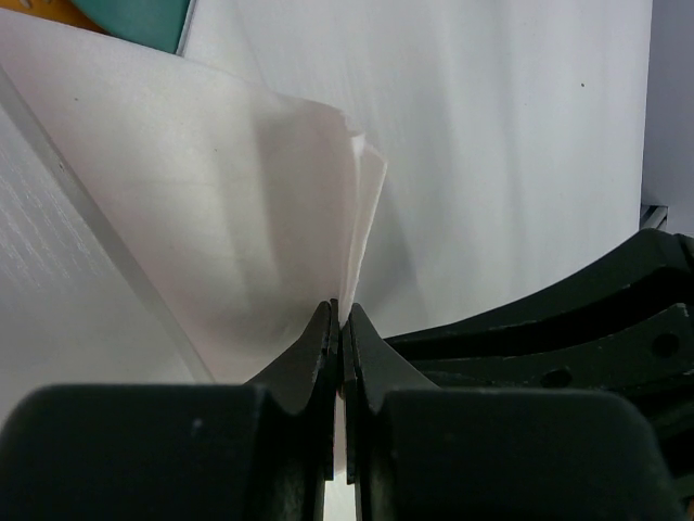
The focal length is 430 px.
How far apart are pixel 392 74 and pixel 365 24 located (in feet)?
0.078

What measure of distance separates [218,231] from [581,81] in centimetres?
32.0

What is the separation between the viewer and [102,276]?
0.126 m

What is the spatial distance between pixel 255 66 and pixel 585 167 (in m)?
0.311

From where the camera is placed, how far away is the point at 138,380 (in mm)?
138

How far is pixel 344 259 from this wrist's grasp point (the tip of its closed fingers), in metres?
0.019

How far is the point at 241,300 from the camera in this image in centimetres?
13.5

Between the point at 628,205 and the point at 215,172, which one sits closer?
the point at 215,172

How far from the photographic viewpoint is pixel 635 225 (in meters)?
0.485

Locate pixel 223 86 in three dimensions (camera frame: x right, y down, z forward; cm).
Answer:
(-3.6, -5.1, 12.2)

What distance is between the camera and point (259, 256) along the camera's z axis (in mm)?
135

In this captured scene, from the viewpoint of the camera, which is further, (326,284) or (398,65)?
(398,65)

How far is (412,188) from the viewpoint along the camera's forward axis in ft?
0.695

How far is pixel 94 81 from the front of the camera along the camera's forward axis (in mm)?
109

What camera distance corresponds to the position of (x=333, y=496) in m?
0.213

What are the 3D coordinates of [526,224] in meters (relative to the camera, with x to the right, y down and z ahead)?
(0.126, -0.027, 0.300)

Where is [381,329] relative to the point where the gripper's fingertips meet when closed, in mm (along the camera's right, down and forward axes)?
(20, 15, 65)

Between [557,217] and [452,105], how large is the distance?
164 mm

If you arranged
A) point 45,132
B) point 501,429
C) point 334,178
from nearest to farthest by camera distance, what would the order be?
point 501,429 < point 45,132 < point 334,178

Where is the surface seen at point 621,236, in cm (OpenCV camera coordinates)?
(29.7, -2.9, 45.7)

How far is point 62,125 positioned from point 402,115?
13.7cm

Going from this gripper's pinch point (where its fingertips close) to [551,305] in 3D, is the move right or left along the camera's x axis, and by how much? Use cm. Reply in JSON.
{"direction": "right", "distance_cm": 7.8}

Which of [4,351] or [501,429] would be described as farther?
[4,351]

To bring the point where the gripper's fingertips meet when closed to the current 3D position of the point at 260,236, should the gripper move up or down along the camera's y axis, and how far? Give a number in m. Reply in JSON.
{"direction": "up", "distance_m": 0.027}

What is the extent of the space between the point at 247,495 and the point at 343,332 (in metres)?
0.094

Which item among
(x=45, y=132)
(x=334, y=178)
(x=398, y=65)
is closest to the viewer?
(x=45, y=132)

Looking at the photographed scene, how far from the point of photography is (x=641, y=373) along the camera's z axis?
0.117 meters
